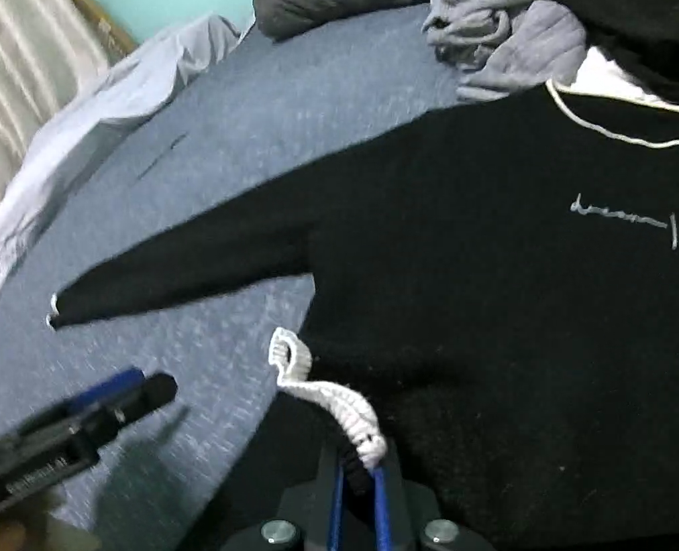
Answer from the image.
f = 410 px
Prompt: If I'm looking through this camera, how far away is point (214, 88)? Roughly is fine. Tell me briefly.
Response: 89 centimetres.

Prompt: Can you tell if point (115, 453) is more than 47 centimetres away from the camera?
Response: No

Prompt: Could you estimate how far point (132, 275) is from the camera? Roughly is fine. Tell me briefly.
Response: Its depth is about 42 centimetres.

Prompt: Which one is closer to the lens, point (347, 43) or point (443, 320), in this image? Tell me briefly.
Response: point (443, 320)

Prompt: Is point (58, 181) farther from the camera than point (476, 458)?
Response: Yes

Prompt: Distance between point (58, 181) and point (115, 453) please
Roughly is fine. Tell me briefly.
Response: Roughly 81 centimetres.

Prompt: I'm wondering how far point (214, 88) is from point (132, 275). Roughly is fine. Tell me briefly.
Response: I'd say 65 centimetres.

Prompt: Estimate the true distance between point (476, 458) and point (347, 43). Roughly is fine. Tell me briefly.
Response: Roughly 77 centimetres in a straight line.

